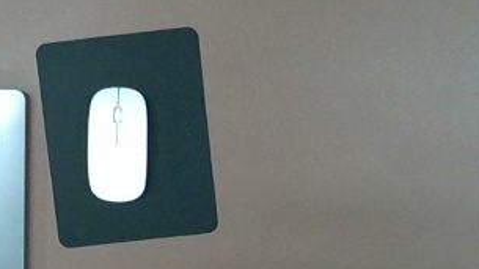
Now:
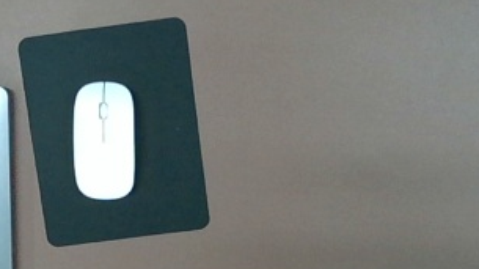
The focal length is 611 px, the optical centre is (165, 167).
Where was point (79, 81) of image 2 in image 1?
[94, 86]
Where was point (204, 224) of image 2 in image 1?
[213, 228]
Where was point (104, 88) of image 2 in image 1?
[118, 94]
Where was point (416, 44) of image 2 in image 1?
[419, 57]
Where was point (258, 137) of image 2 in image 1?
[266, 144]
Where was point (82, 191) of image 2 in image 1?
[94, 193]
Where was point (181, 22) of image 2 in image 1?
[194, 32]
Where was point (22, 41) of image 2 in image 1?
[40, 47]
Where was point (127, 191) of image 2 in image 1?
[139, 194]
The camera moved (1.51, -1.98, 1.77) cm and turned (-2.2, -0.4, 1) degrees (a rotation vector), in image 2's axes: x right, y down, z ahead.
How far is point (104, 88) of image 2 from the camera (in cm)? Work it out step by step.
In image 1: (118, 94)
Lens distortion: small
Without the rotation = (118, 94) rotated by (2.2, 0.4, -1) degrees = (121, 71)
Shift in x = 121 - 104 = 17 px
Pixels from centre = 121 - 165 = -44 px
Depth = (focal length * move right - pixels from centre * move ahead) / shift = (611 * 1.51 - (-44) * 1.77) / 17 = (922.61 - (-77.88)) / 17 = 1000.49 / 17 = 58.9 cm
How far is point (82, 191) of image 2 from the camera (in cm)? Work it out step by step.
In image 1: (94, 193)
Lens distortion: small
Without the rotation = (94, 193) rotated by (2.2, 0.4, -1) degrees = (99, 171)
Shift in y = 171 - 191 = -20 px
Pixels from centre = 171 - 167 = 4 px
Depth = (focal length * move down - pixels from centre * move ahead) / shift = (611 * (-1.98) - 4 * 1.77) / (-20) = (-1209.78 - 7.08) / (-20) = -1216.86 / (-20) = 60.8 cm
